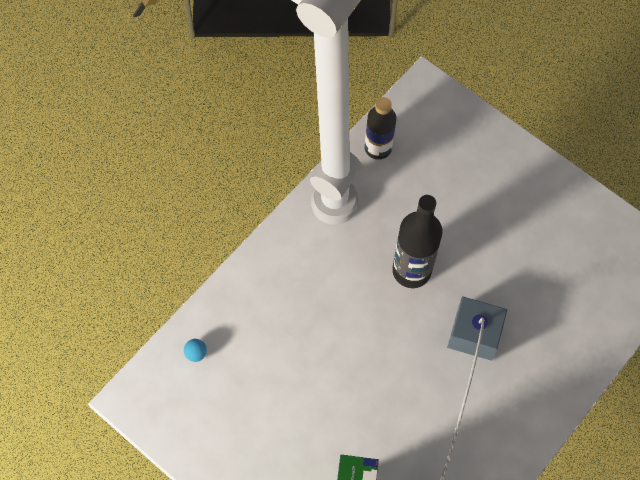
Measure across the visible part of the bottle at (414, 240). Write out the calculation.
Real span ~ 7.2 cm
Endpoints: (398, 237), (438, 245)
Apparent span = sqrt((438 - 398)**2 + (245 - 237)**2) = 41 px
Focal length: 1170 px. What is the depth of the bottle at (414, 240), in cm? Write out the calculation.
Depth = focal length * real span / apparent span = 1170 * 7.2 / 41 = 205.5 cm
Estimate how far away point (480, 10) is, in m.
3.270
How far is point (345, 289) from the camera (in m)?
2.221
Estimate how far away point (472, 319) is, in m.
2.124
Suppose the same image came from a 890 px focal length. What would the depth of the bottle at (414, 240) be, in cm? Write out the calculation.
Depth = focal length * real span / apparent span = 890 * 7.2 / 41 = 156.3 cm
